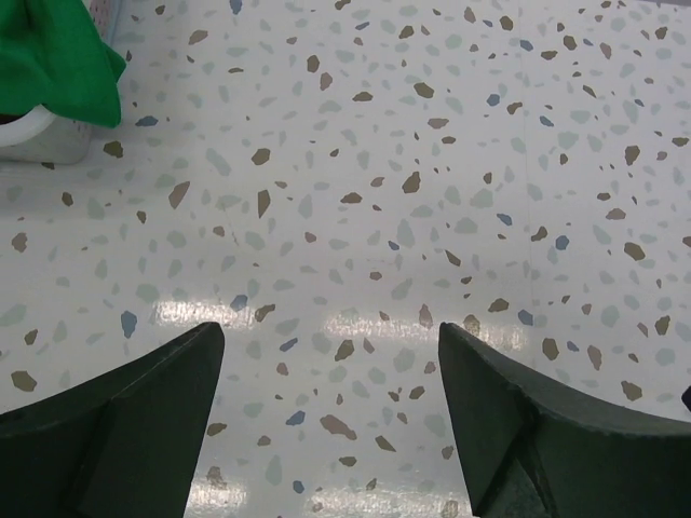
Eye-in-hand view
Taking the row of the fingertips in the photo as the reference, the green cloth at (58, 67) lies above it.
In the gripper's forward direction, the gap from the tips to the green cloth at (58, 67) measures 7 in.
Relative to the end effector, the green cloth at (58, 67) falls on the left.
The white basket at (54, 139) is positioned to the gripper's left.
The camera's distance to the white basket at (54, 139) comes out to 12 in.
